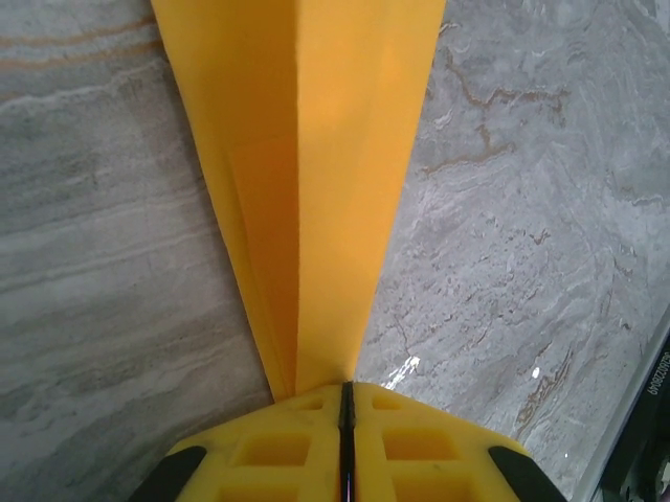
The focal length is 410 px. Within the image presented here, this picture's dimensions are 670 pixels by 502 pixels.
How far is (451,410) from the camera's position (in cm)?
12.8

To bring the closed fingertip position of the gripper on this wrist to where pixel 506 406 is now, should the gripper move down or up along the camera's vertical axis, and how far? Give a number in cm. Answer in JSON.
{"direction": "down", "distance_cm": 2.2}

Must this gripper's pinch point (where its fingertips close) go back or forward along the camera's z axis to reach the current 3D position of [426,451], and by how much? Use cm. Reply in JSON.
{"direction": "back", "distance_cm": 2.3}

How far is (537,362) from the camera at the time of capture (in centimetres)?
16.4

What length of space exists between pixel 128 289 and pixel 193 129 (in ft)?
0.090

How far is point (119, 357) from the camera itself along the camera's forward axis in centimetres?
6.5

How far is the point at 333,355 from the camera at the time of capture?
0.085 m

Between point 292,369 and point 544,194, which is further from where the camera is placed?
point 544,194

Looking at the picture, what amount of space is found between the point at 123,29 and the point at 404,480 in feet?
0.251

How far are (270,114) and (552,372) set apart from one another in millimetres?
170

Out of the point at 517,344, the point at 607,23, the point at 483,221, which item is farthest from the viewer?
the point at 607,23

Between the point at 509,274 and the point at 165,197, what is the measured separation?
0.116 m

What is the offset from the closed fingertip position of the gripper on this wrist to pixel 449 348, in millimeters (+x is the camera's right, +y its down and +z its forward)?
(32, -6, 30)

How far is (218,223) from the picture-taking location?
0.237ft

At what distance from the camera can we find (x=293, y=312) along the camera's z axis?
73 mm

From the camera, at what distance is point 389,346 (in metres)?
0.106

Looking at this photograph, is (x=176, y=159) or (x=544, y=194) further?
(x=544, y=194)

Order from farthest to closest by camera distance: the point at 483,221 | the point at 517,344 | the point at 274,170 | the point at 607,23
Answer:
the point at 607,23 > the point at 517,344 > the point at 483,221 > the point at 274,170

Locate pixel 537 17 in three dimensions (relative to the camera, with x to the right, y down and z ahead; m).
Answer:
(0.066, -0.078, 0.135)

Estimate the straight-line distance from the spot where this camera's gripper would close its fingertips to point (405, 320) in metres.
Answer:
0.028

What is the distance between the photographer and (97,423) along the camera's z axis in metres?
0.063

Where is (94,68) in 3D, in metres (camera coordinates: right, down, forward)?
(-0.035, -0.026, 0.058)

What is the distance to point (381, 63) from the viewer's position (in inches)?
2.55

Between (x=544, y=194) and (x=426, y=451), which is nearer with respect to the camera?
(x=426, y=451)

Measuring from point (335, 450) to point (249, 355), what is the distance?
2.6 cm

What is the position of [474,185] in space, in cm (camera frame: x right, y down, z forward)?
(4.0, -2.0, 12.2)
